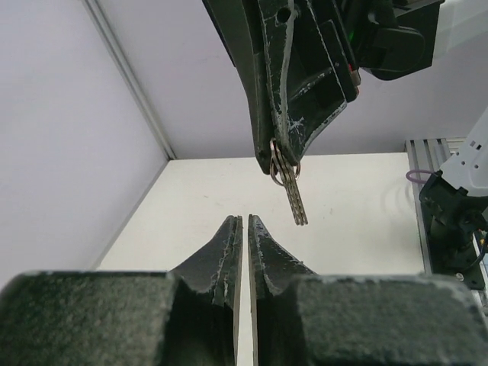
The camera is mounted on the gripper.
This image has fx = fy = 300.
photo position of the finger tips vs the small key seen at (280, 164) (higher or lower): Lower
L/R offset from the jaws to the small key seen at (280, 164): Right 1.7 centimetres
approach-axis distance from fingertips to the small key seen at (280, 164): 1.9 centimetres
